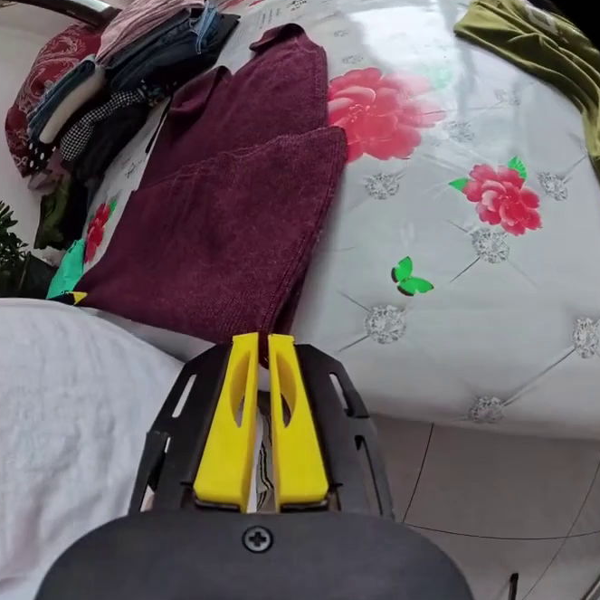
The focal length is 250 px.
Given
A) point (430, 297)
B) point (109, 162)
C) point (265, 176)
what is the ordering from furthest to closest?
1. point (109, 162)
2. point (265, 176)
3. point (430, 297)

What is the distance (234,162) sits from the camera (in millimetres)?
476

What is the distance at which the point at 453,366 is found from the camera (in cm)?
26.7

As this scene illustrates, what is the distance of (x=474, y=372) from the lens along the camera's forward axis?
0.255 meters

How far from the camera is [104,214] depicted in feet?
2.826

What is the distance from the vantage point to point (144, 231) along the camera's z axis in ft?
1.906

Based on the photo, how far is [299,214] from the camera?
1.243 feet

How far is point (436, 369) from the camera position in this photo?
276 millimetres

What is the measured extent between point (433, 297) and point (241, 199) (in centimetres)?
34.7

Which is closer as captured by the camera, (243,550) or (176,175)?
(243,550)

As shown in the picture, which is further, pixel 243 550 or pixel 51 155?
pixel 51 155

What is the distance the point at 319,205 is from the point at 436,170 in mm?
182

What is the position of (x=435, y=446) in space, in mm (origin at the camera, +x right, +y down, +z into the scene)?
(723, 689, 1070)

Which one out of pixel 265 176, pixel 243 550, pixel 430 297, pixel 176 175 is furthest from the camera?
pixel 176 175

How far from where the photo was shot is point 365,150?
15.06 inches

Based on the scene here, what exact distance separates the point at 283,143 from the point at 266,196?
11.5cm

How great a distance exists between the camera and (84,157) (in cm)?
89.2

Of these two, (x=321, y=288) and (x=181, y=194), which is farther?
(x=181, y=194)

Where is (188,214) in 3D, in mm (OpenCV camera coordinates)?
(-232, -192, 508)

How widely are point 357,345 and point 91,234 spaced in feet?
3.984

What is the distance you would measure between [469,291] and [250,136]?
506 millimetres

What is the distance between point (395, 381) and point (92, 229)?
4.253 ft

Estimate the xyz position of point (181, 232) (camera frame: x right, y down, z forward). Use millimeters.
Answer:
(-250, -155, 508)
